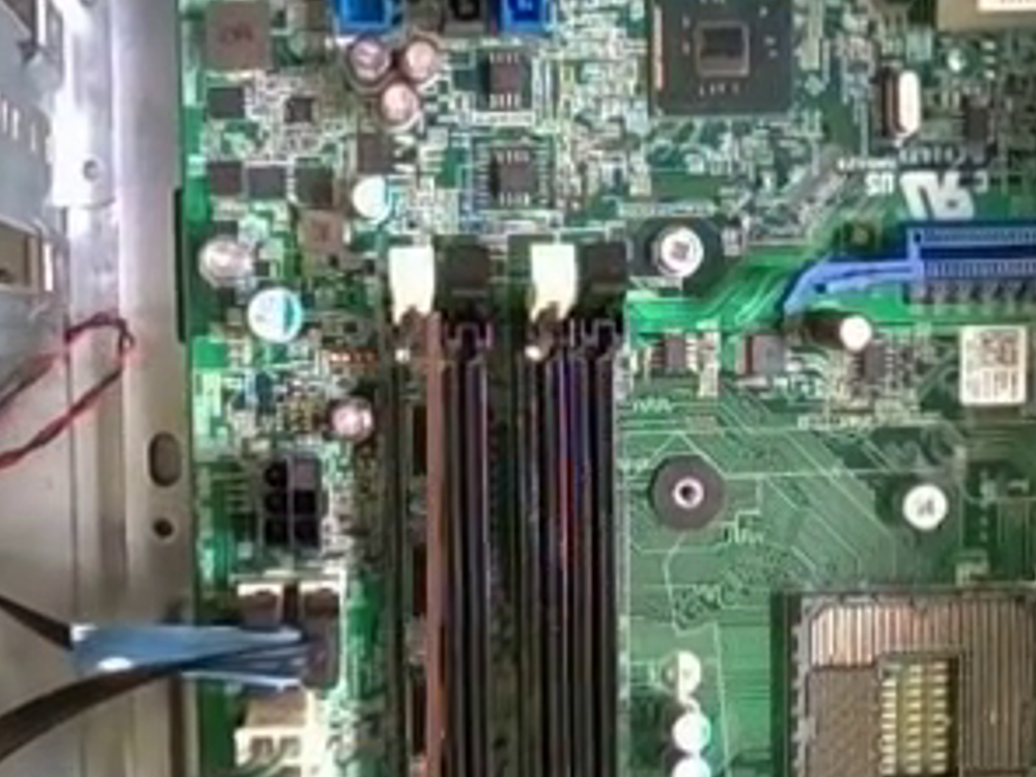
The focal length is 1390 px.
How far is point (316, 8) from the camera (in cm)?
21.9
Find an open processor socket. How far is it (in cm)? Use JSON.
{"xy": [918, 722], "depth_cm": 22.8}
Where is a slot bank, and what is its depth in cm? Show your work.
Pixel: (505, 547)
Endpoints: (442, 610), (617, 610)
Size in the image = 617 - 442 = 175 px
Real size ~ 2.8 cm
Distance = focal length * real size / size in the image = 1390 * 2.8 / 175 = 22.2 cm
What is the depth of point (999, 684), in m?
0.23
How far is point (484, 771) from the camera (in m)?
0.22
